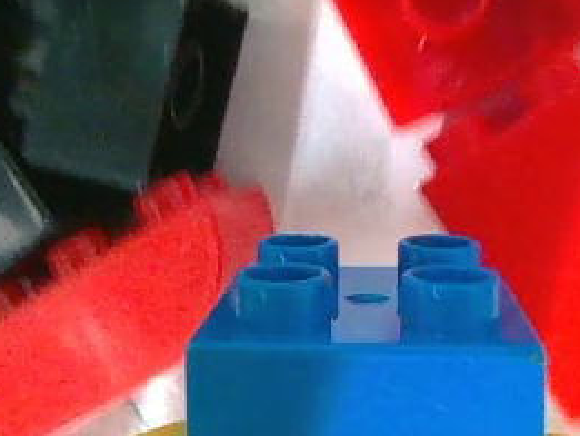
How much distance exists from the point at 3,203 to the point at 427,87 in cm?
6.3

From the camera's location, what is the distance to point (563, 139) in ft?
0.367

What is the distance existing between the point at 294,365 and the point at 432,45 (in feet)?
0.215

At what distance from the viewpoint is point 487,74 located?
0.123 metres

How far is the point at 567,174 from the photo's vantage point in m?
0.112

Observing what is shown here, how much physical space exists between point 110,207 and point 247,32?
4.2 cm

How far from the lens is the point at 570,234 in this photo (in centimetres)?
11.2

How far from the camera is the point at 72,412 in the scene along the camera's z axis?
12.9 cm

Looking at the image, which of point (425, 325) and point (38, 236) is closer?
point (425, 325)

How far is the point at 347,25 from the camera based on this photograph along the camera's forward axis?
126 mm

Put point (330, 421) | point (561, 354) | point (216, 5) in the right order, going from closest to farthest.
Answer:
point (330, 421), point (561, 354), point (216, 5)

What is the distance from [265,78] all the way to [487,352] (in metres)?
0.087

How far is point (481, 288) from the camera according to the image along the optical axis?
78 millimetres

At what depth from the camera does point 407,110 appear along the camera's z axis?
12.6cm

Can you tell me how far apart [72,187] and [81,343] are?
0.073 ft

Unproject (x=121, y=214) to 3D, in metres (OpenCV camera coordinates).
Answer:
(-0.024, -0.001, 0.131)

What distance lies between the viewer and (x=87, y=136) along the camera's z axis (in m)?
0.125

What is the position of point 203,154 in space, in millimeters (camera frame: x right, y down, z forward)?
(-14, -11, 148)

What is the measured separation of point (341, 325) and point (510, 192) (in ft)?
0.139

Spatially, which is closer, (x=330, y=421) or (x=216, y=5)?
(x=330, y=421)

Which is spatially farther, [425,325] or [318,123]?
[318,123]

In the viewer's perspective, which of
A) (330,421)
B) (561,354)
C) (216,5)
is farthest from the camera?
(216,5)

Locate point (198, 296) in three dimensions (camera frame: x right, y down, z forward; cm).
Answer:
(-1.2, 1.1, 12.3)
